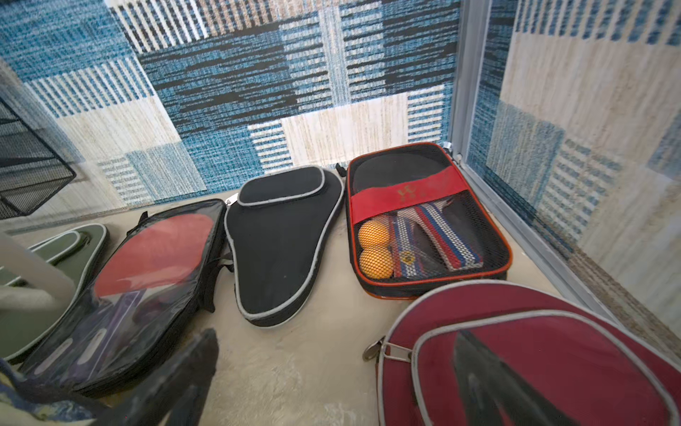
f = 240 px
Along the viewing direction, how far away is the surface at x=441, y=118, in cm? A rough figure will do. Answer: 50 centimetres
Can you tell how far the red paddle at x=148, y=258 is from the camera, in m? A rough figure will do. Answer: 0.36 metres
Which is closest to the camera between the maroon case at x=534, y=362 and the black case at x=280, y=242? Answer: the maroon case
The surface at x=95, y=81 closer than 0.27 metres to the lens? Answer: no
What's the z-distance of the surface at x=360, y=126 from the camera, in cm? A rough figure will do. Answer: 50 centimetres
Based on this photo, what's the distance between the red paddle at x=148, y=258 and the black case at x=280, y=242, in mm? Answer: 210 millimetres
